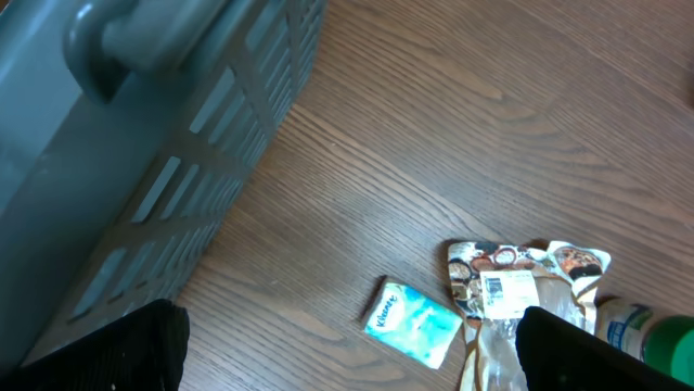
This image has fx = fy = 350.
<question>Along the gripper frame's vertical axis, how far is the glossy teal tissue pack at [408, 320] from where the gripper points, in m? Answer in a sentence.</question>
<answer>The up/down move of the end effector in its own frame that lines it up with the glossy teal tissue pack at [408, 320] is 0.159m down.</answer>
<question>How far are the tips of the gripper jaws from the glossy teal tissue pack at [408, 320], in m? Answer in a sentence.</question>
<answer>The glossy teal tissue pack at [408, 320] is located 0.229m from the end effector's fingertips.</answer>
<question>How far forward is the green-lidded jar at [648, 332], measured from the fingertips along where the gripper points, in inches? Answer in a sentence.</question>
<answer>To be level with the green-lidded jar at [648, 332], the gripper must still advance 5.4in.</answer>
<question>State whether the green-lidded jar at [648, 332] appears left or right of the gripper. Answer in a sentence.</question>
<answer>Aligning the TCP with the green-lidded jar at [648, 332] requires a shift to the right.</answer>
